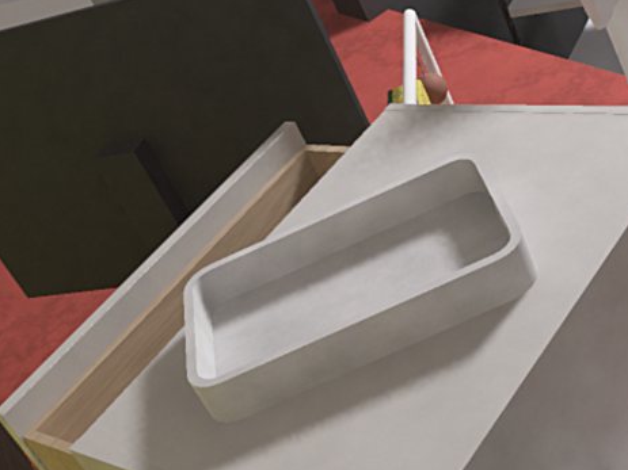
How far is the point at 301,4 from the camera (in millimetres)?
1049

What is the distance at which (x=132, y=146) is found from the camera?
1.22 m

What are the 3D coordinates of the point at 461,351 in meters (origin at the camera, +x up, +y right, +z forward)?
(-0.070, 0.089, 0.712)

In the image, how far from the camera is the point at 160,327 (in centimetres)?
98.4

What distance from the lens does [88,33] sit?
115.8 centimetres

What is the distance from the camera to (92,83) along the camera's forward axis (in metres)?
1.20

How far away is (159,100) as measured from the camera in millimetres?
1184

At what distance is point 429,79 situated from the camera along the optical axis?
137.1 cm

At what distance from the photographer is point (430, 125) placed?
948 millimetres

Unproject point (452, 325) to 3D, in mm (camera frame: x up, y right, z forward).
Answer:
(-56, 86, 734)

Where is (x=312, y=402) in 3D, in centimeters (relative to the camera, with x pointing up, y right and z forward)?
(-10.4, -0.1, 73.4)

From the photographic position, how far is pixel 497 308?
0.73m
